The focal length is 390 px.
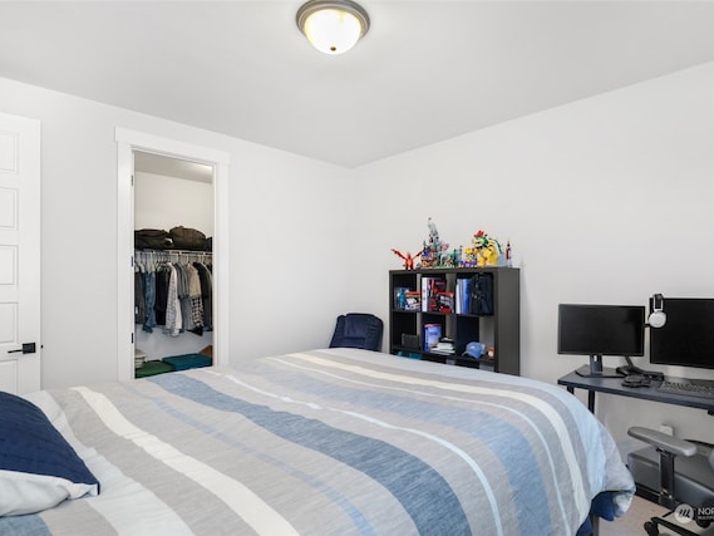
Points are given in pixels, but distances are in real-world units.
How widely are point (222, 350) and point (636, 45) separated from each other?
3.51 meters

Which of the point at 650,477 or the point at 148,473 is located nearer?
the point at 148,473

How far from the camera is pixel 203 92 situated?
267 centimetres

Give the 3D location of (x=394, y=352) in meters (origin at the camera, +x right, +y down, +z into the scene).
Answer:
(0.34, 0.76, 3.57)

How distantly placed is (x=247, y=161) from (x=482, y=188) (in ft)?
6.89

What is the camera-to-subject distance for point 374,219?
4.21 metres

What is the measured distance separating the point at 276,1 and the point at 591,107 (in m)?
2.21

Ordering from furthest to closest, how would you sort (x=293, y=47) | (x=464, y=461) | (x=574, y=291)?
(x=574, y=291) → (x=293, y=47) → (x=464, y=461)

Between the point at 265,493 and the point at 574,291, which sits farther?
the point at 574,291

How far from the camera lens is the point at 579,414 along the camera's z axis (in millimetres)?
1597

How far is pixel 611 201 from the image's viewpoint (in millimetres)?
2638

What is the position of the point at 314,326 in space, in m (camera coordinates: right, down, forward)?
(-0.44, 0.61, 4.08)

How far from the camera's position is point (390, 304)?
3.53 metres

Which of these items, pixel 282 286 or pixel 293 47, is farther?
pixel 282 286

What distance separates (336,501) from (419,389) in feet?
3.00

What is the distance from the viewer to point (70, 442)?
123cm

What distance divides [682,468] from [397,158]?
3220 mm

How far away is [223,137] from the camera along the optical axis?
3445 millimetres

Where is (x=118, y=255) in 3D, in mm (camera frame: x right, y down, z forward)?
(-1728, -91, 2900)

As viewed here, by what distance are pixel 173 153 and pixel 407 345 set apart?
2474 mm

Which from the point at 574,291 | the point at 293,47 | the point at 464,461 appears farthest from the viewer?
the point at 574,291

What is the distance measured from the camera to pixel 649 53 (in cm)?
218

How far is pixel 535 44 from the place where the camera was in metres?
2.11
